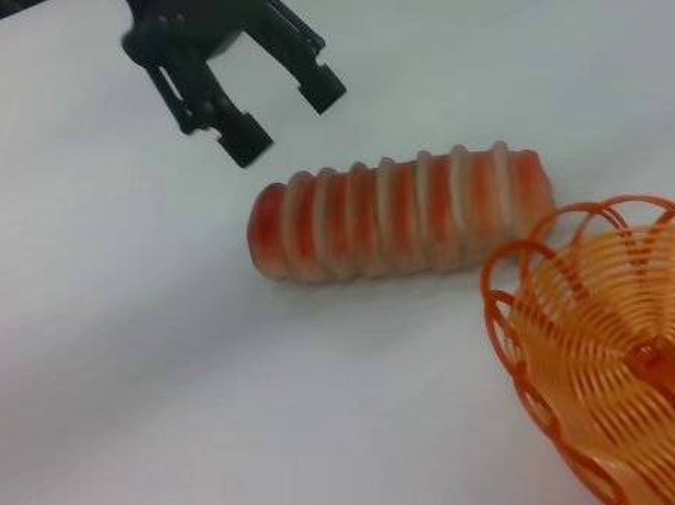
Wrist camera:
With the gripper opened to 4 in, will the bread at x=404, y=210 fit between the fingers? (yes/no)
Yes

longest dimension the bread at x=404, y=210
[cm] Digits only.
15.7

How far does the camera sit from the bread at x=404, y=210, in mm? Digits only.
452

